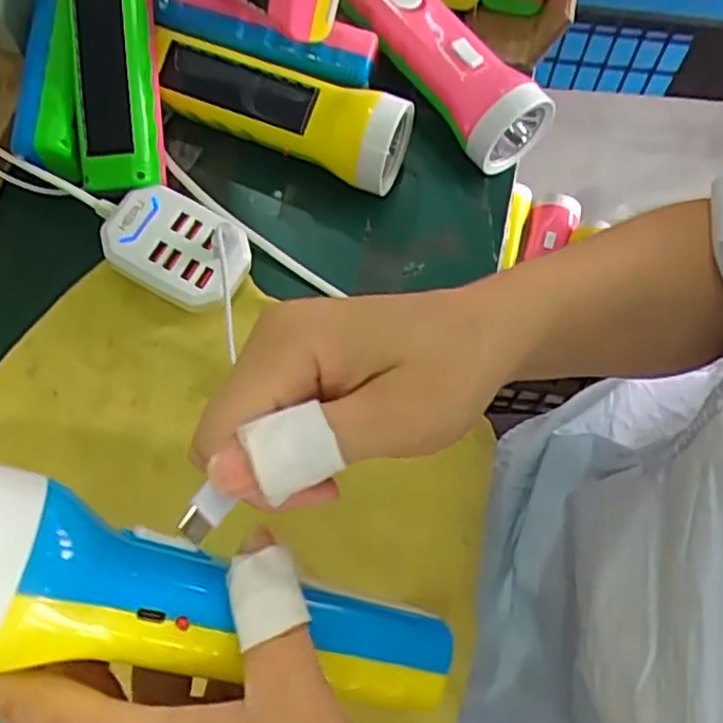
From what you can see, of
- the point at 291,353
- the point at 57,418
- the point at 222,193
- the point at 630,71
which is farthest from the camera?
the point at 630,71

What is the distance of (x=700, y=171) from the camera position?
2.827 feet

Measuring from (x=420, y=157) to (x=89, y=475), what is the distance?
0.269m

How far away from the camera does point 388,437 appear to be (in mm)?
201

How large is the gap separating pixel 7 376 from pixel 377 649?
0.249 meters

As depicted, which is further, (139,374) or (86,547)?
(139,374)

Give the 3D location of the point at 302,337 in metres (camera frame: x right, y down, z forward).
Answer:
(-0.017, -0.007, 0.202)

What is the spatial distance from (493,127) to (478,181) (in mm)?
45

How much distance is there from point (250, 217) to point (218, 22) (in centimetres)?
12.7

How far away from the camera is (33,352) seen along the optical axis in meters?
0.384

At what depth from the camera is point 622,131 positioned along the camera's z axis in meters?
0.897

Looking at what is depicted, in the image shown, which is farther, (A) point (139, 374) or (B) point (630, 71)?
(B) point (630, 71)

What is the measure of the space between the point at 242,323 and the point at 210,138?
0.122m

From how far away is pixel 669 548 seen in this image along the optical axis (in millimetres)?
296

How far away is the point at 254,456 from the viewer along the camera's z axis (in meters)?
0.192

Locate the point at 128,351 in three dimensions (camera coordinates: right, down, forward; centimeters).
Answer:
(-12.4, -0.5, 38.3)

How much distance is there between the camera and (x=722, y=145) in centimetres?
89.7

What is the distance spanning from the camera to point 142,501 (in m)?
0.354

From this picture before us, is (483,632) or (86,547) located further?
(483,632)

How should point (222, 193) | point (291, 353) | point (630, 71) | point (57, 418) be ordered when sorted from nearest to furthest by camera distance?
1. point (291, 353)
2. point (57, 418)
3. point (222, 193)
4. point (630, 71)

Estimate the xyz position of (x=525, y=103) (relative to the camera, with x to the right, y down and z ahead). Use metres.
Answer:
(0.091, -0.143, 0.397)

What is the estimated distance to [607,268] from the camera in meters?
0.283

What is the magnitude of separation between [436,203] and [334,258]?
7.2cm
